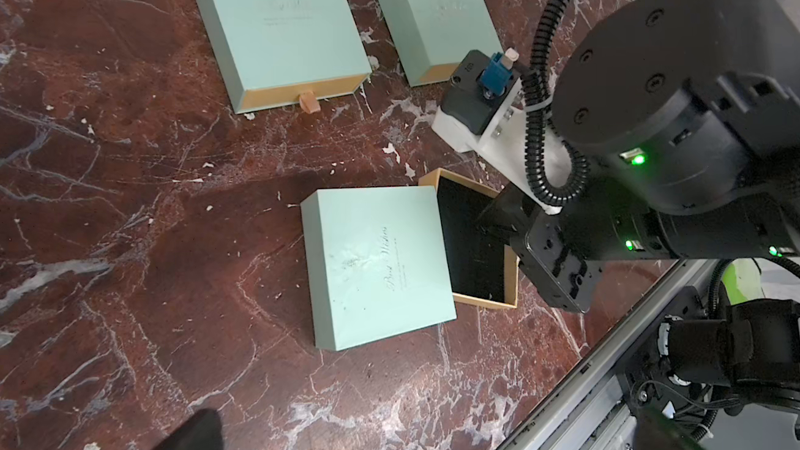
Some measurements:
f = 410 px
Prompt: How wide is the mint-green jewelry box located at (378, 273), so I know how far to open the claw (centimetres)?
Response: around 9.5 centimetres

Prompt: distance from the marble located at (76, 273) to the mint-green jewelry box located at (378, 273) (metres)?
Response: around 0.160 metres

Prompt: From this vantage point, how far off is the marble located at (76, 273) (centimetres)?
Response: around 21.3 centimetres

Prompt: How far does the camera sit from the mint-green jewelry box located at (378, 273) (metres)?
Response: around 0.268 metres

